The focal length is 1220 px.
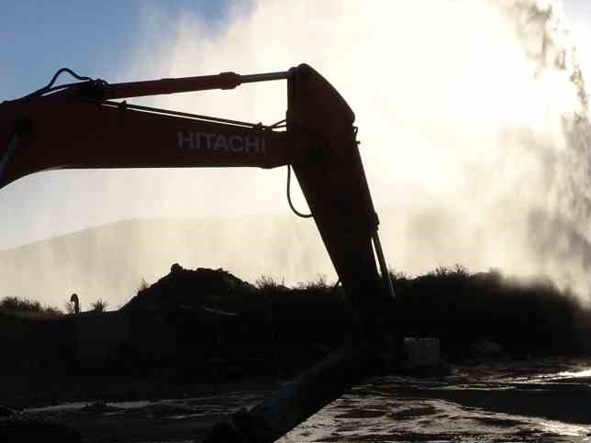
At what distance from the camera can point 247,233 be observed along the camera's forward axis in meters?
72.8

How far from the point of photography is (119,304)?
38.4 meters

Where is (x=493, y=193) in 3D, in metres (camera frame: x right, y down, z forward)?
(5.35, -0.75, 33.79)

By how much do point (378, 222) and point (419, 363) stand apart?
149 centimetres

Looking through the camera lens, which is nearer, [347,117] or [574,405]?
[347,117]

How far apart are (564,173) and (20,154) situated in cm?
2220

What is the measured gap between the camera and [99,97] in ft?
37.5

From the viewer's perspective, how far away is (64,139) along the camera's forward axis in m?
11.3

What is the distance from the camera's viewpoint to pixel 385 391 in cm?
2218

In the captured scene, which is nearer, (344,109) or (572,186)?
(344,109)

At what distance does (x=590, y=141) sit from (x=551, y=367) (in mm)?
6706

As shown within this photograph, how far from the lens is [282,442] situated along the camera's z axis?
49.1ft

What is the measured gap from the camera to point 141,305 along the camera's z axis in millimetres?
29883

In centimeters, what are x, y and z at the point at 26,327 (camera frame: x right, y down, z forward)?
(-676, 267, 3017)

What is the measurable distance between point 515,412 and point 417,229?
90.6 ft

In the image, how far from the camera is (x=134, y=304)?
3004 centimetres

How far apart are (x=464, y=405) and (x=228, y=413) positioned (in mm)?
3724

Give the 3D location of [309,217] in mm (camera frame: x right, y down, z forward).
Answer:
(140, -38, 12560)

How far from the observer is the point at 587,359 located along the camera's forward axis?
28.6m

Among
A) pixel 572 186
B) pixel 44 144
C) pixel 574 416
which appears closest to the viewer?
pixel 44 144

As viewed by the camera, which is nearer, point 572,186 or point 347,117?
point 347,117

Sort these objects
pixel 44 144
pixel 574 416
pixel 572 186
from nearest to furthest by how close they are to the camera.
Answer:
pixel 44 144, pixel 574 416, pixel 572 186

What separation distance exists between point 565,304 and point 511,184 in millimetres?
3808
